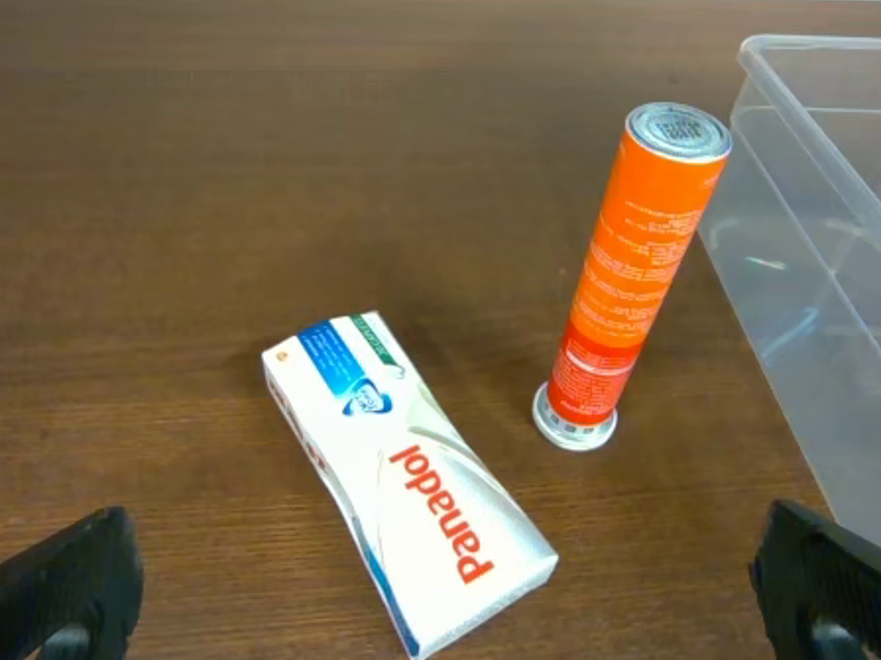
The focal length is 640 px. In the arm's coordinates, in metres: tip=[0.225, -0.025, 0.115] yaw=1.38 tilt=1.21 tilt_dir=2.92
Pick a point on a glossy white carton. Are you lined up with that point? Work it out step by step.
Glossy white carton: at (408, 488)
Going straight down, the gripper lands: below the image
Gap right in the image ≈ -0.006 m
Gap up in the image ≈ 0.060 m
Image right, in the arm's axes = (cos(yaw), sin(yaw)) = (cos(1.38), sin(1.38)) = (0.190, 0.982)
Image up, in the arm's axes = (-sin(yaw), cos(yaw)) = (-0.982, 0.190)
Move = gap right × image right + gap up × image up = -0.006 × (0.190, 0.982) + 0.060 × (-0.982, 0.190) = (-0.060, 0.006) m
Target = tip + move = (0.225, -0.025) + (-0.060, 0.006) = (0.165, -0.019) m
Length of the move = √((-0.060)² + 0.006²) = 0.060 m
Lined up (within 0.02 m)? 0.060 ≥ 0.02, so no
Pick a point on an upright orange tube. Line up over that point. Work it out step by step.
Upright orange tube: at (634, 270)
Going straight down, the gripper lands: below the image
Gap right in the image ≈ 0.055 m
Gap up in the image ≈ 0.096 m
Image right, in the arm's axes = (cos(yaw), sin(yaw)) = (cos(1.38), sin(1.38)) = (0.190, 0.982)
Image up, in the arm's axes = (-sin(yaw), cos(yaw)) = (-0.982, 0.190)
Move = gap right × image right + gap up × image up = 0.055 × (0.190, 0.982) + 0.096 × (-0.982, 0.190) = (-0.084, 0.072) m
Target = tip + move = (0.225, -0.025) + (-0.084, 0.072) = (0.141, 0.047) m
Length of the move = √((-0.084)² + 0.072²) = 0.111 m
Lined up before the move (within 0.02 m)? 0.111 ≥ 0.02, so no
